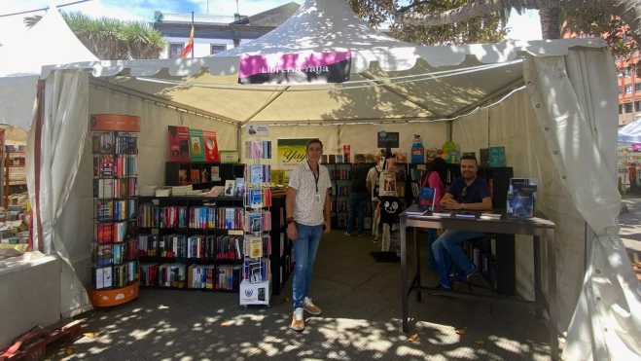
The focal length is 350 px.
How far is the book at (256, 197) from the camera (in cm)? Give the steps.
Edges: (255, 188), (255, 208)
Physical size ≈ 21.5 cm
Apparent size = 208 − 188 = 20 px
Distance = focal length × physical size / apparent size = 350 × 21.5 / 20 = 376.2 cm
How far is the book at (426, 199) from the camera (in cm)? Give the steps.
Edges: (427, 186), (427, 209)
Physical size ≈ 24.5 cm
Apparent size = 209 − 186 = 23 px
Distance = focal length × physical size / apparent size = 350 × 24.5 / 23 = 372.8 cm
